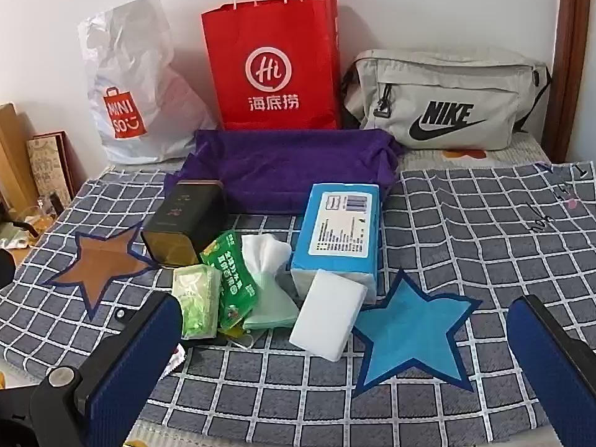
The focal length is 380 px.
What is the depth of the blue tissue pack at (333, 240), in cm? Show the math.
Real span ≈ 9.0 cm
Endpoints: (298, 239), (378, 243)
Span in pixels = √((378 - 298)² + (243 - 239)²) = 80 px
Depth = focal length × real span / span in pixels = 380 × 9.0 / 80 = 42.8 cm
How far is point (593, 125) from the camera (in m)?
0.660
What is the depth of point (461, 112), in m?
0.652
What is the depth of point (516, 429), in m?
0.270
